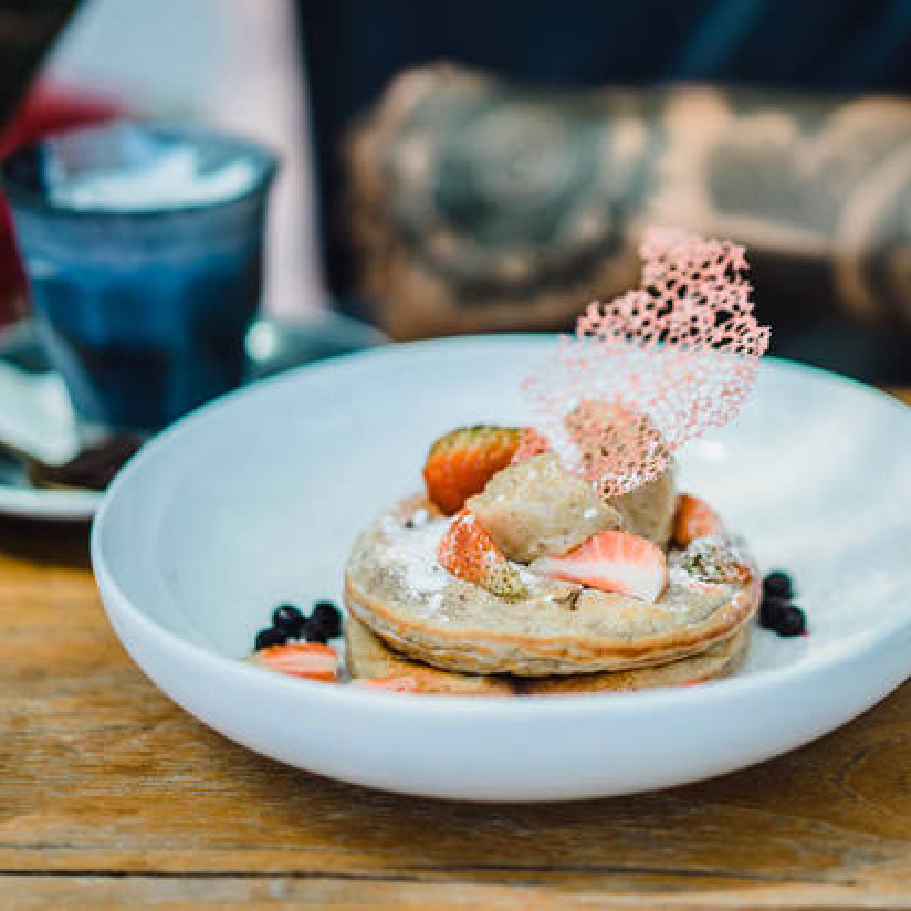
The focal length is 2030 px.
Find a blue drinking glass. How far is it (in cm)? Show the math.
Pixel: (142, 264)
Opposite edges: (131, 124), (153, 430)
Size in the image = √((153 - 131)² + (430 - 124)²) = 307 px
True size ≈ 10.1 cm
Depth = focal length × true size / size in the image = 2030 × 10.1 / 307 = 66.8 cm
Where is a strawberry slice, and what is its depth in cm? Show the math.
Pixel: (613, 564)
Opposite edges: (531, 564), (668, 569)
Size in the image = √((668 - 531)² + (569 - 564)²) = 137 px
True size ≈ 3.5 cm
Depth = focal length × true size / size in the image = 2030 × 3.5 / 137 = 51.9 cm
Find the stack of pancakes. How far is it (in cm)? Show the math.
Pixel: (529, 626)
Opposite edges: (348, 609), (746, 640)
Size in the image = √((746 - 348)² + (640 - 609)²) = 399 px
True size ≈ 10.1 cm
Depth = focal length × true size / size in the image = 2030 × 10.1 / 399 = 51.4 cm
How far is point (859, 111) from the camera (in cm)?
88.8
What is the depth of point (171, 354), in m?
0.672
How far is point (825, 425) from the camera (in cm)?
62.0
